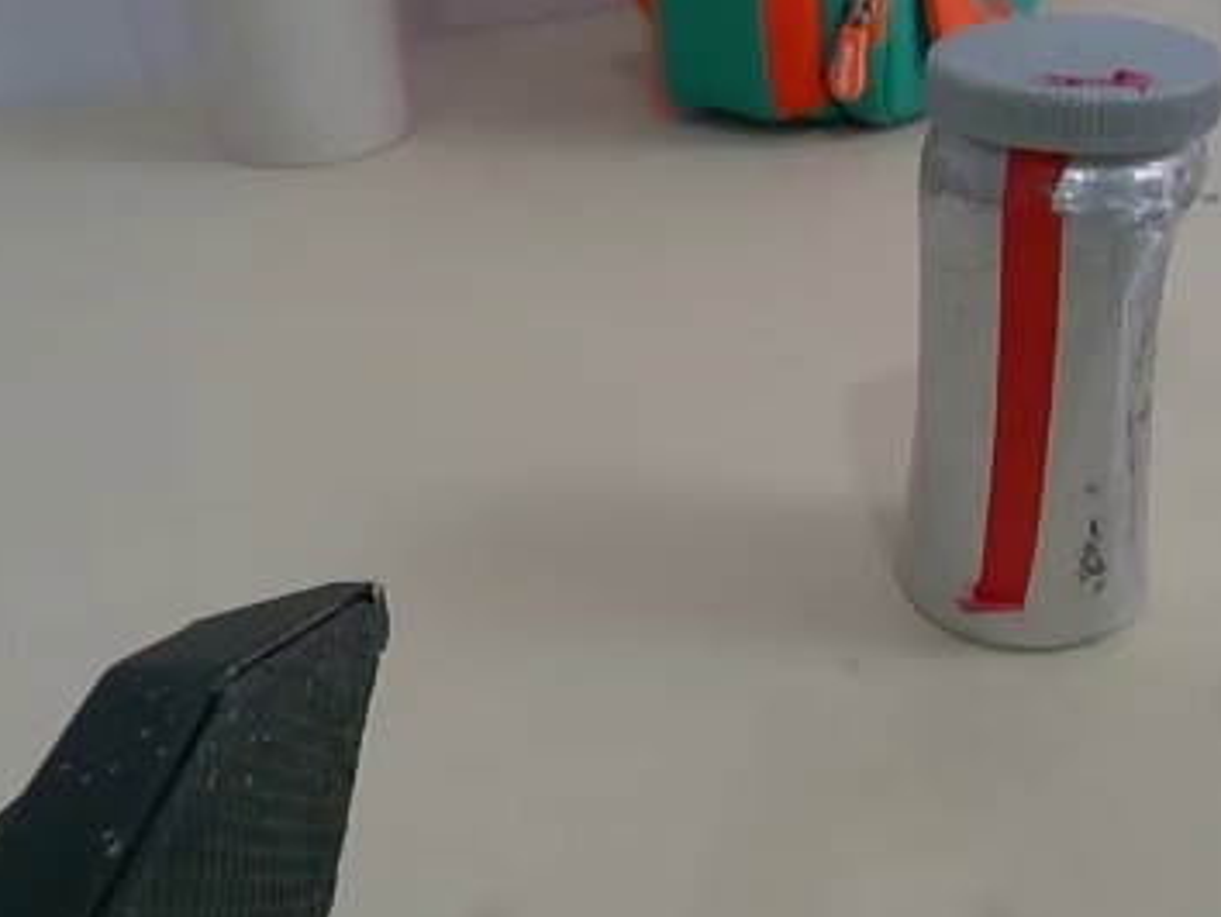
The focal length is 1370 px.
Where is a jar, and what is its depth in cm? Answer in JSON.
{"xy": [1067, 149], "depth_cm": 21.2}
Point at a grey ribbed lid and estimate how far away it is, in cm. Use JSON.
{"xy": [1036, 84], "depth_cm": 21.2}
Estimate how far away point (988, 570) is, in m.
0.254
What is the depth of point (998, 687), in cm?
26.0
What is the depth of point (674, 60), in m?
0.529
